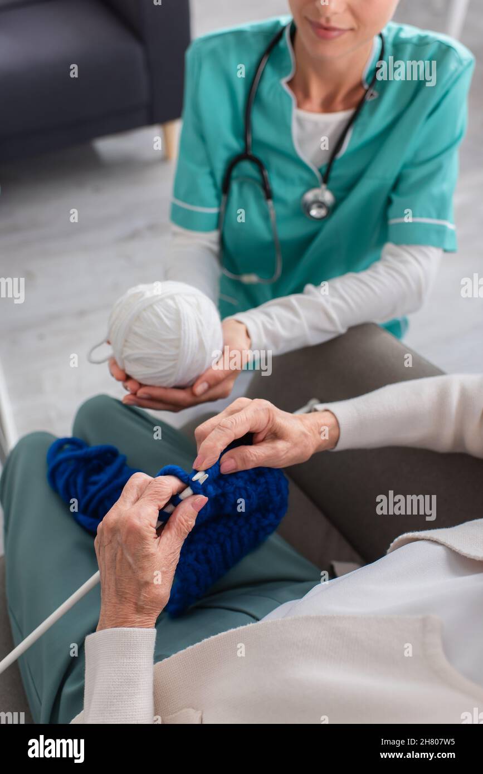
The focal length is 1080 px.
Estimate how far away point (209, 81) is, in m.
1.447
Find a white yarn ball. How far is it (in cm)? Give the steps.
Location: (165, 333)
Edges: (109, 327), (222, 339)
Span in the image = sqrt((222 - 109)^2 + (339 - 327)^2) = 114 px
Physical span ≈ 13.7 cm
Depth = focal length * physical span / span in the image = 1080 * 13.7 / 114 = 129.8 cm
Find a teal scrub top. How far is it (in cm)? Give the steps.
Location: (361, 175)
Edges: (176, 184), (463, 133)
Span in the image = sqrt((463 - 176)^2 + (184 - 133)^2) = 291 px
Physical span ≈ 39.6 cm
Depth = focal length * physical span / span in the image = 1080 * 39.6 / 291 = 147.0 cm
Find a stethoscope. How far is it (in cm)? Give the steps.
Location: (311, 199)
Edges: (250, 283), (381, 34)
Span in the image = sqrt((381 - 250)^2 + (283 - 34)^2) = 281 px
Physical span ≈ 38.4 cm
Depth = focal length * physical span / span in the image = 1080 * 38.4 / 281 = 147.6 cm
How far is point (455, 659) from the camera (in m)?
1.034
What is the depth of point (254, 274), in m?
1.610
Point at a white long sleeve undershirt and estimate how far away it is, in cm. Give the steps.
Location: (316, 303)
Edges: (165, 277), (425, 295)
Span in the image = sqrt((425 - 165)^2 + (295 - 277)^2) = 261 px
Physical span ≈ 34.6 cm
Depth = focal length * physical span / span in the image = 1080 * 34.6 / 261 = 143.2 cm
